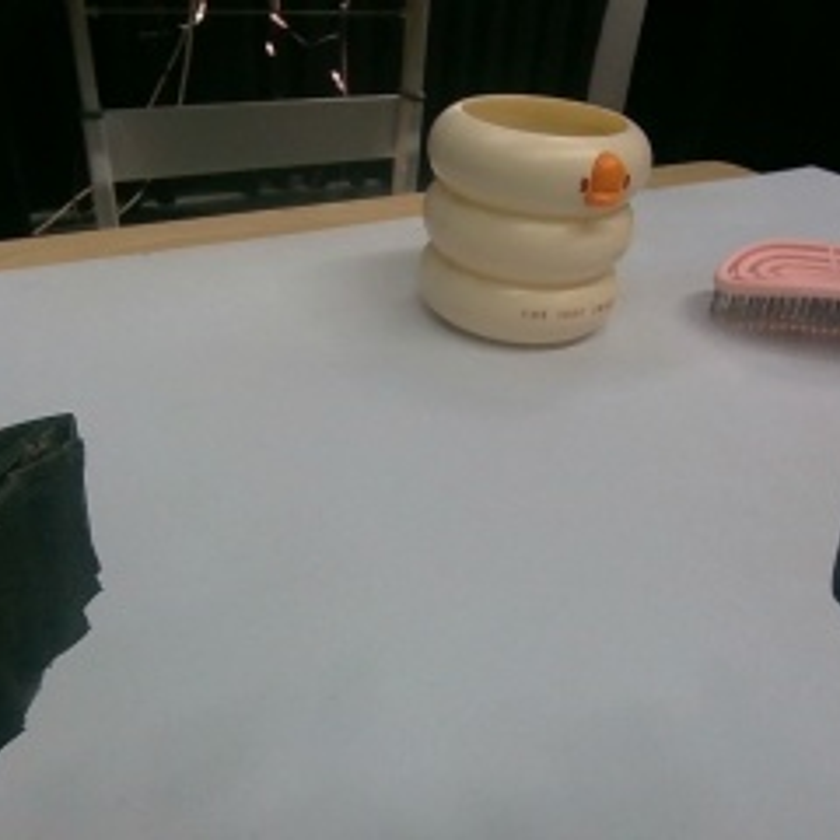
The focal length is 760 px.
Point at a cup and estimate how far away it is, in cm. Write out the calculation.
Position in the image: (537, 218)
Endpoints: (426, 212), (632, 229)
Apparent span = sqrt((632 - 426)^2 + (229 - 212)^2) = 207 px
Real span: about 9.6 cm
Distance from the camera = focal length * real span / apparent span = 760 * 9.6 / 207 = 35.2 cm
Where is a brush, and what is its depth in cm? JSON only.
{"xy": [838, 299], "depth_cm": 37.8}
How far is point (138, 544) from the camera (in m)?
0.24
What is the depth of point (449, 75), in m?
2.11
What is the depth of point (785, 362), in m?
0.38
